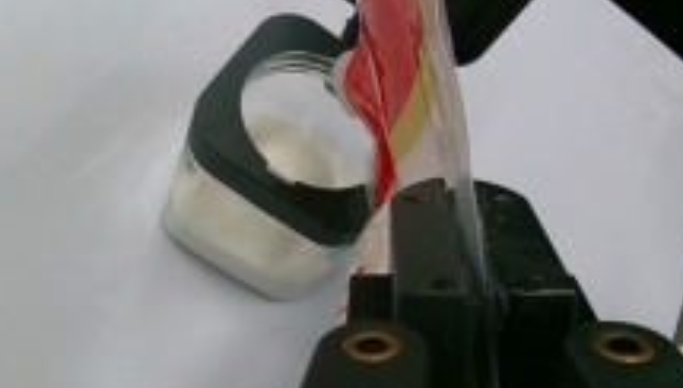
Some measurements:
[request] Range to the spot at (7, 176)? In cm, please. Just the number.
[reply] 28.2
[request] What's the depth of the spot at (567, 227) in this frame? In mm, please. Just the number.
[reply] 376
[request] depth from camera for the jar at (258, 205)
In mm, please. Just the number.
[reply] 236
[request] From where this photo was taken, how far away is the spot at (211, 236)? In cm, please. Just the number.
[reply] 27.2
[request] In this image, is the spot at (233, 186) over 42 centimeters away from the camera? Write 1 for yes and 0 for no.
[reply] 0
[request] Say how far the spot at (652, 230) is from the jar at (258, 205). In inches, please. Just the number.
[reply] 10.6
